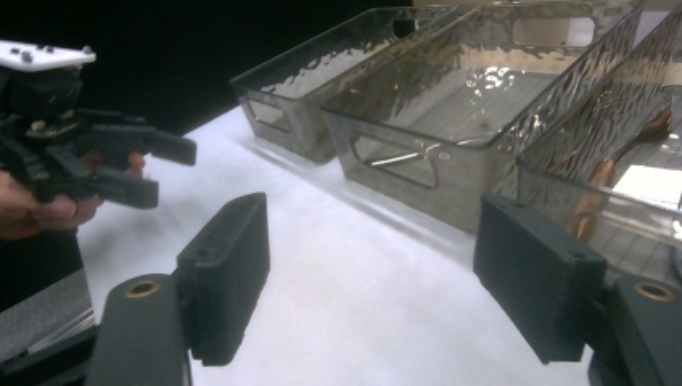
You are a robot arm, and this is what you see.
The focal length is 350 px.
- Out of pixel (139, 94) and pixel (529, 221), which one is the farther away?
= pixel (139, 94)
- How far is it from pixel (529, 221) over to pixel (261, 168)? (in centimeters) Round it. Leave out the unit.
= 34
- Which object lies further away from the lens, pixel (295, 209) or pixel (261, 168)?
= pixel (261, 168)
